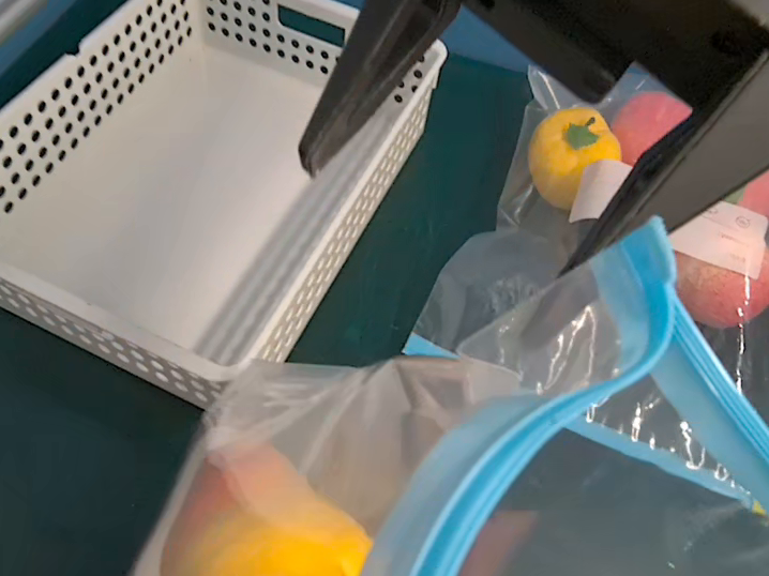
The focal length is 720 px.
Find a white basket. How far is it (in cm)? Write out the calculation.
Location: (46, 118)
Endpoints: (42, 73), (347, 253)
Span in pixels = sqrt((347 - 42)^2 + (253 - 73)^2) = 354 px
True span: about 24.5 cm
Depth = focal length * true span / span in pixels = 720 * 24.5 / 354 = 49.8 cm
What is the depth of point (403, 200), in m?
0.579
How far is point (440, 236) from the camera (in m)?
0.564
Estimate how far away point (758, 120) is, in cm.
15.0
